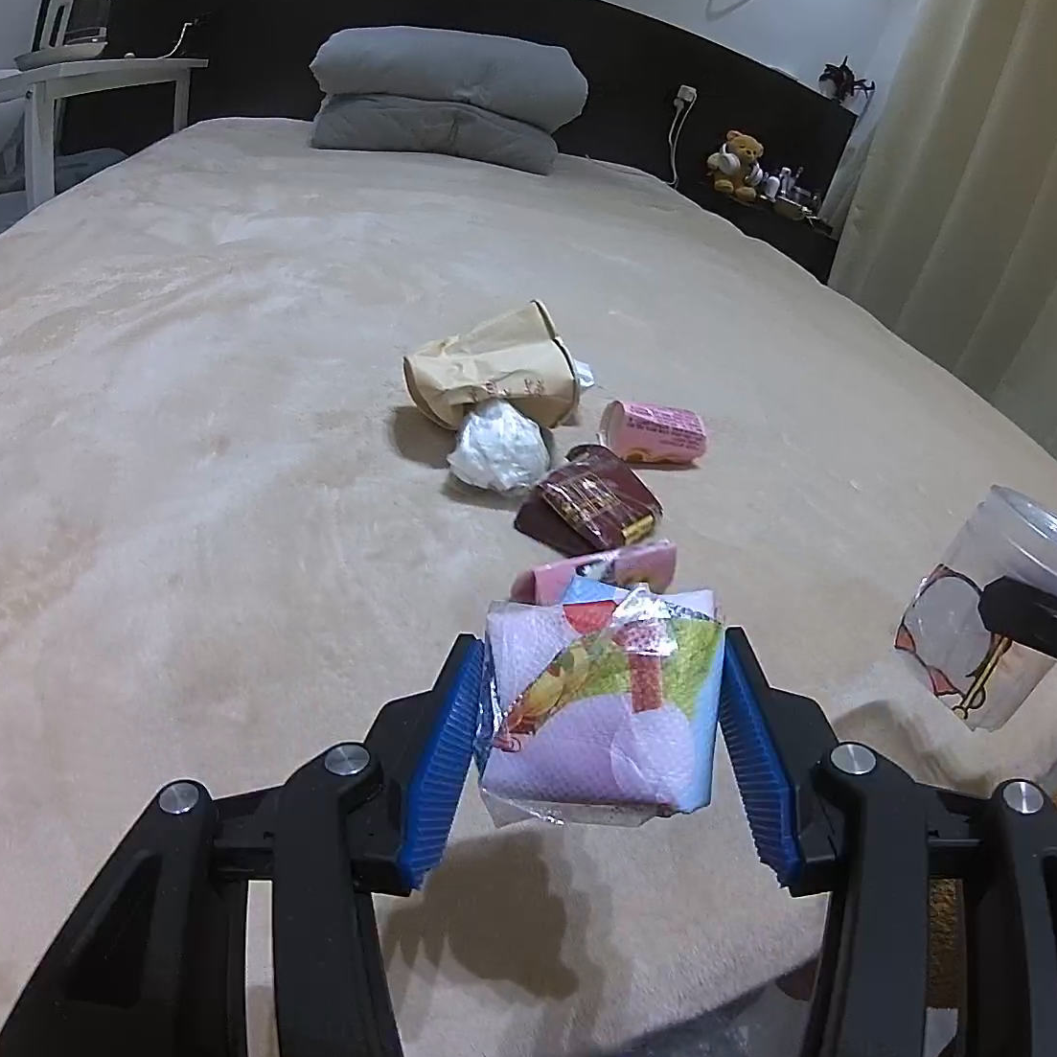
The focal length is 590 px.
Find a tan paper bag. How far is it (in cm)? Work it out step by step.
Position in the image: (513, 358)
Edge pixels: (424, 413), (569, 353)
Size in pixels = √((569 − 424)² + (413 − 353)²) = 157 px
Real size ≈ 8.5 cm
Distance = focal length × real size / size in pixels = 590 × 8.5 / 157 = 31.9 cm
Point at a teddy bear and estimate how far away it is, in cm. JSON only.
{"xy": [736, 164], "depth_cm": 183.7}
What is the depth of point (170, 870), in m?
0.05
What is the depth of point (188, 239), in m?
0.46
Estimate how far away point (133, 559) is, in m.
0.18
